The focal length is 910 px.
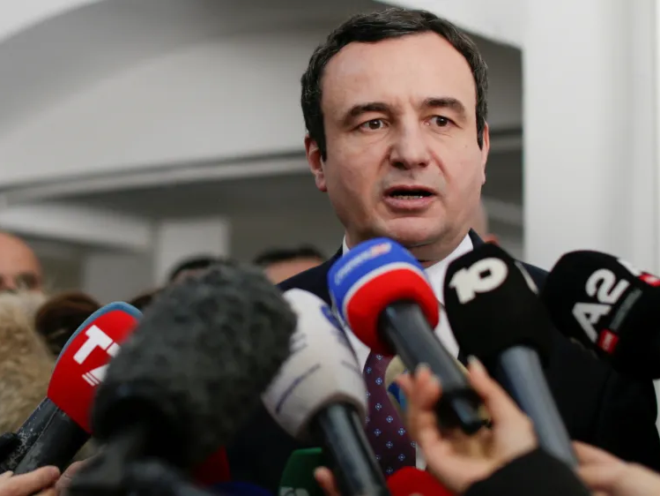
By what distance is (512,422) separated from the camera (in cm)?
60

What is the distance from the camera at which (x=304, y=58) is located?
2732 millimetres

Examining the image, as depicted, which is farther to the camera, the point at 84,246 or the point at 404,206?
the point at 84,246

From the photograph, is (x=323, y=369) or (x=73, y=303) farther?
(x=73, y=303)

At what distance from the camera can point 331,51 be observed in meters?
1.10

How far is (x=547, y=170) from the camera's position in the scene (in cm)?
176

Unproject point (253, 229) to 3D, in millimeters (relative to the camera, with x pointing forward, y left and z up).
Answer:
(5166, 436, 108)

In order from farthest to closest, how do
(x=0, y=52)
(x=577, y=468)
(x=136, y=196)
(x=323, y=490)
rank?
(x=136, y=196)
(x=0, y=52)
(x=323, y=490)
(x=577, y=468)

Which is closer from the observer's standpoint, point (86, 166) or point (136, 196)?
point (86, 166)

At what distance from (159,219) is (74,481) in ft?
13.0

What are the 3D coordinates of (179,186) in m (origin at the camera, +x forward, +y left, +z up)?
(3.57, 0.59, 0.24)

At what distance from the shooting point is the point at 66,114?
3.19 metres

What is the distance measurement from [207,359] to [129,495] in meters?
0.09

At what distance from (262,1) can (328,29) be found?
0.67 feet

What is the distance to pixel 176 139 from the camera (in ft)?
9.86

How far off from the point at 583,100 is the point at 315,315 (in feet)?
3.77

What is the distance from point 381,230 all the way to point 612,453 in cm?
33

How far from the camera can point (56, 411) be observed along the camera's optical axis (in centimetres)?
82

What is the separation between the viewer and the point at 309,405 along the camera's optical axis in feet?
2.23

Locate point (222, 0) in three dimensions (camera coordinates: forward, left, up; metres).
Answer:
(2.64, 0.31, 0.72)

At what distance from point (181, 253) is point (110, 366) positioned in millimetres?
3753

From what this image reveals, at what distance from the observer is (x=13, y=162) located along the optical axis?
3.35m

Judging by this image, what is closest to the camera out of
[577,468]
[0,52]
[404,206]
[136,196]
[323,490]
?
[577,468]
